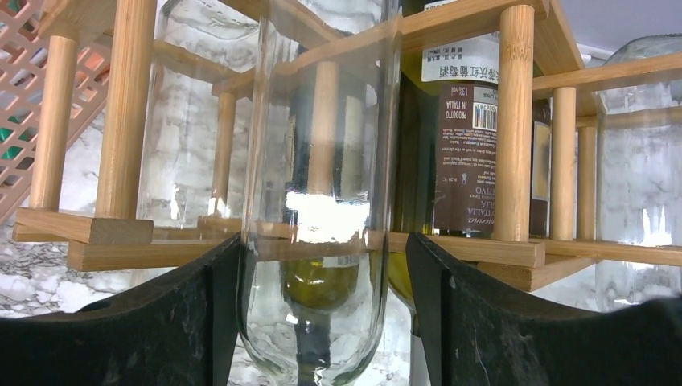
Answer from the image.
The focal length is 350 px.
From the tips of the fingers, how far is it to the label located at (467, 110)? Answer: About 10.0cm
